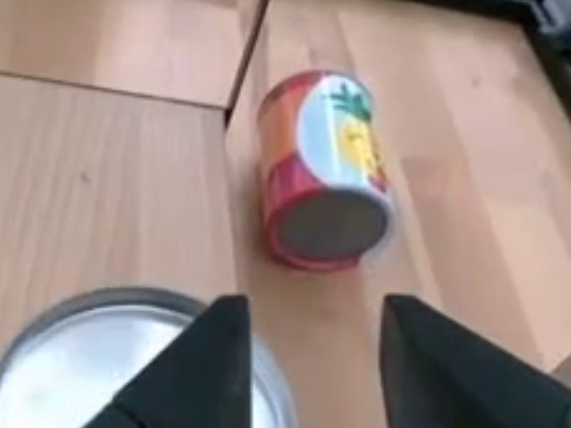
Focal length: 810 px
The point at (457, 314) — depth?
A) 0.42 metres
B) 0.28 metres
A
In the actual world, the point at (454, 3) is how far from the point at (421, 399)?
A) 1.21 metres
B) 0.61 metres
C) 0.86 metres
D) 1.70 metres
B
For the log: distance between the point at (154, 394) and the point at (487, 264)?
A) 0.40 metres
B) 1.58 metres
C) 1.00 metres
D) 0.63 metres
A
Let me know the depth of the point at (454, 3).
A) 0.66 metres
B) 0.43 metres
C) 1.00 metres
A
